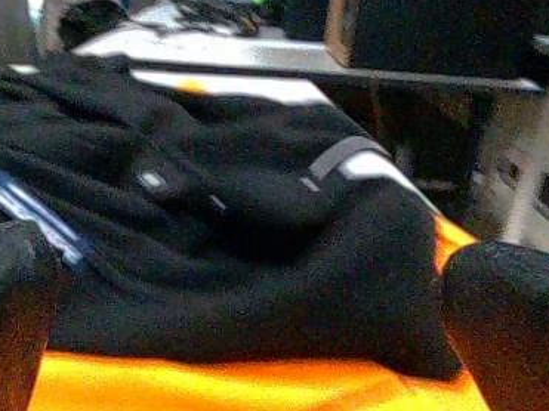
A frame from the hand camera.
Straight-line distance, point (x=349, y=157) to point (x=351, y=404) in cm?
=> Approximately 13.7 centimetres.
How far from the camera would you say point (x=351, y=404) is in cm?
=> Approximately 18.7 centimetres.
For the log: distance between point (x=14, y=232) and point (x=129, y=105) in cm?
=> Approximately 27.3 centimetres.
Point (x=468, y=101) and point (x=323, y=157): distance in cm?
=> Approximately 80.8 centimetres.
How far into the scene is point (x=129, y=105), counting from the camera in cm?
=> Approximately 34.9 centimetres.
